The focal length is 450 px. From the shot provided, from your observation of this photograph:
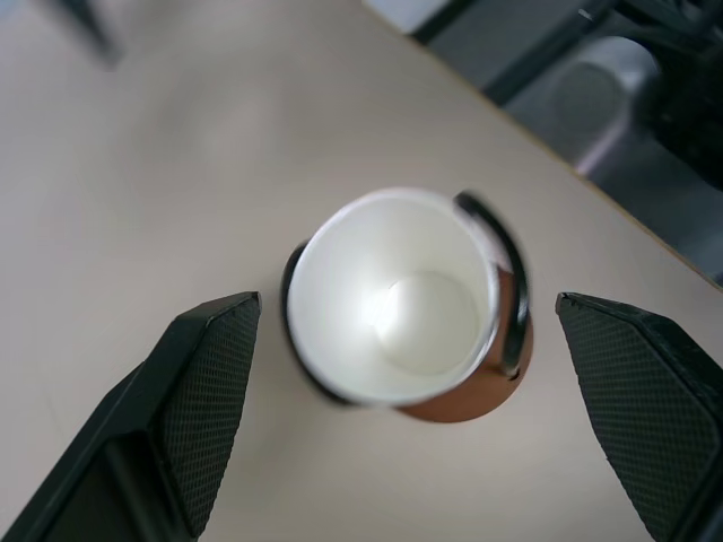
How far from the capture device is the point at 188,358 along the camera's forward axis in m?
0.07

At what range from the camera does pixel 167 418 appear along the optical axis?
0.197 feet

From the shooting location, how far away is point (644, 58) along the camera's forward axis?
0.36 metres

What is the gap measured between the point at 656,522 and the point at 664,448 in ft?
0.04

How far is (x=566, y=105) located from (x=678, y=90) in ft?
0.27

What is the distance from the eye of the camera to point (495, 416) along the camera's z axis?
0.819 feet

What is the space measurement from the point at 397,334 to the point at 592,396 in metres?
0.18

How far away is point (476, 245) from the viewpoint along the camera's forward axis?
18.5cm

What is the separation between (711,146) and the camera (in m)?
0.34

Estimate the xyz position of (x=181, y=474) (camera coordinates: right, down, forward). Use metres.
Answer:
(-0.026, 0.029, 0.063)

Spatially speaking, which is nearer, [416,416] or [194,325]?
[194,325]

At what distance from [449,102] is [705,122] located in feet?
0.67

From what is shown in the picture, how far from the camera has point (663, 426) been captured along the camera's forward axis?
0.220ft

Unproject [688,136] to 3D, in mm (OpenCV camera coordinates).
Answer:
(268, -112, 359)

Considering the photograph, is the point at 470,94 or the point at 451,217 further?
the point at 470,94

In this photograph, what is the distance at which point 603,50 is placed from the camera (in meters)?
0.37

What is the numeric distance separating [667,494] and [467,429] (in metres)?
0.20

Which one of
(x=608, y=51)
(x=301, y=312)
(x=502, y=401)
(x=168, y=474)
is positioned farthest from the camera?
(x=608, y=51)

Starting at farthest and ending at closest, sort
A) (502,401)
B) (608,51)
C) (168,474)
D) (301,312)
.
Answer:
1. (608,51)
2. (502,401)
3. (301,312)
4. (168,474)

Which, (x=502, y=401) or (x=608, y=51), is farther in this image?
(x=608, y=51)

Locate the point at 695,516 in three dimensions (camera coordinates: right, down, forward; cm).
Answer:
(4.7, 3.4, 6.1)

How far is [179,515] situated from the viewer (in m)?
0.06

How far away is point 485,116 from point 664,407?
0.27m
